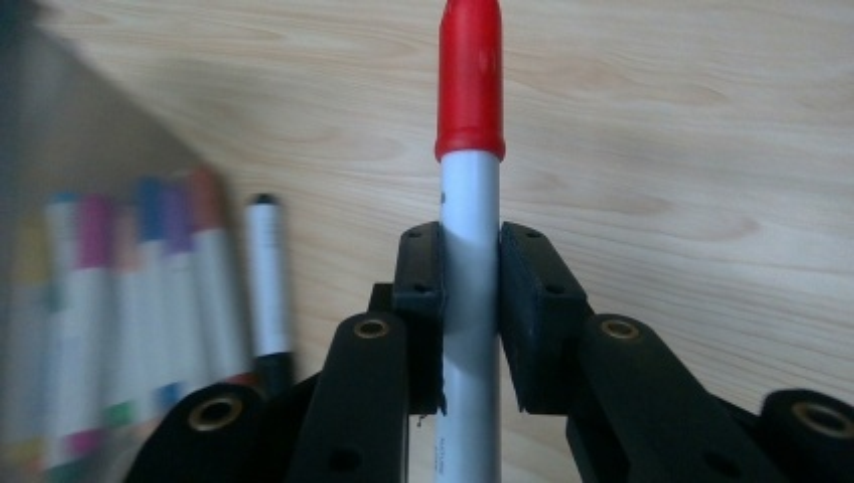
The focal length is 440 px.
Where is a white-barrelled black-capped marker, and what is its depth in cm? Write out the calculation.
Pixel: (268, 268)
Edge pixels: (251, 296), (287, 294)
Apparent size = sqrt((287 - 251)^2 + (296 - 294)^2) = 36 px
Actual size: about 1.8 cm
Distance from the camera = focal length * actual size / apparent size = 440 * 1.8 / 36 = 22.0 cm
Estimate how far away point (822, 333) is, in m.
0.162
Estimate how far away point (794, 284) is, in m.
0.169
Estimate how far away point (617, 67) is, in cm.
21.8
